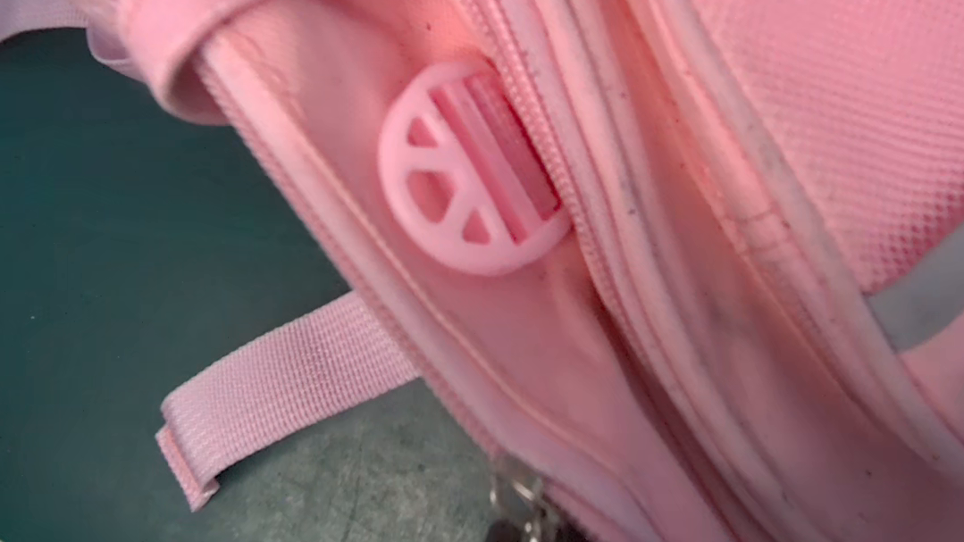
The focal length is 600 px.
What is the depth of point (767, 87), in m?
0.10
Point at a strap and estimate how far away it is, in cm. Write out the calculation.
Location: (329, 360)
Endpoints: (247, 344), (298, 429)
Span in the image = sqrt((298 - 247)^2 + (429 - 344)^2) = 99 px
Actual span ≈ 3.0 cm
Depth = focal length * actual span / span in the image = 600 * 3.0 / 99 = 18.2 cm
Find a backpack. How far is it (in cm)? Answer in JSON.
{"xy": [788, 81], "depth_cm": 9.5}
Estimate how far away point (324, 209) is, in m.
0.08
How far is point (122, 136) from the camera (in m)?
0.21
